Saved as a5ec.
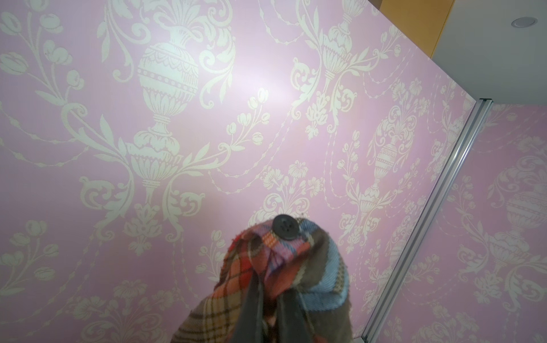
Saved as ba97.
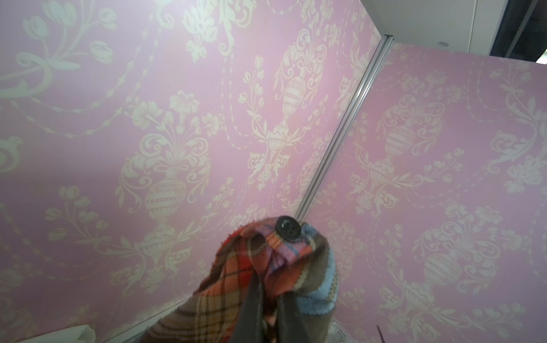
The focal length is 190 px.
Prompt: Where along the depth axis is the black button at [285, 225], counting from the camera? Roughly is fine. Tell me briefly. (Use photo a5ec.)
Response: Looks like 0.09 meters.

